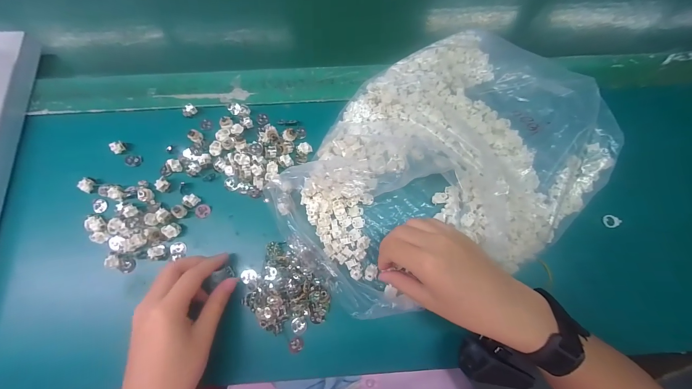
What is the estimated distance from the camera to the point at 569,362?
0.729ft

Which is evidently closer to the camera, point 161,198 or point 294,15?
point 161,198

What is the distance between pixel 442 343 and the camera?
0.30 meters

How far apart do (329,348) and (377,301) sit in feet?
0.30

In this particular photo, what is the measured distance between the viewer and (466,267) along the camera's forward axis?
23.5 centimetres

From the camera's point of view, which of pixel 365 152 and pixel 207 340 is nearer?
pixel 207 340

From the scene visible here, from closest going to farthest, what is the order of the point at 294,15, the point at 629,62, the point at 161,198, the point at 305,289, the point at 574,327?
the point at 574,327 < the point at 305,289 < the point at 161,198 < the point at 629,62 < the point at 294,15

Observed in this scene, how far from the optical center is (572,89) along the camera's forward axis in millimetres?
297

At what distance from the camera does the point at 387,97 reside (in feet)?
1.14

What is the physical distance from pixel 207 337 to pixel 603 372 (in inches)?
13.42

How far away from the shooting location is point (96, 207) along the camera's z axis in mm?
328

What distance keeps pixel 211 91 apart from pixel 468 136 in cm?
31.6

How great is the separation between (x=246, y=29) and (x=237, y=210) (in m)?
0.62

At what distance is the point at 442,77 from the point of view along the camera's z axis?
35.2 cm

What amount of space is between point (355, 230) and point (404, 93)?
0.17 metres

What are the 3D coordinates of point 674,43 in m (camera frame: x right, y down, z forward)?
(0.437, -0.201, 0.390)

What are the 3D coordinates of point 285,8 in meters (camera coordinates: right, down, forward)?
(-0.158, -0.484, 0.764)

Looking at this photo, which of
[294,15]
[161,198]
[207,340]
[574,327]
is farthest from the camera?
[294,15]

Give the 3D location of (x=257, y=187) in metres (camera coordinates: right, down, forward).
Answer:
(-0.100, -0.008, 0.332)

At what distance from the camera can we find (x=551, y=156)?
1.066 feet

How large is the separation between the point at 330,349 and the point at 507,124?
1.063 feet

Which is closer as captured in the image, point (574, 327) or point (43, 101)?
point (574, 327)

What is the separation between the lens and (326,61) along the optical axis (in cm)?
89.0
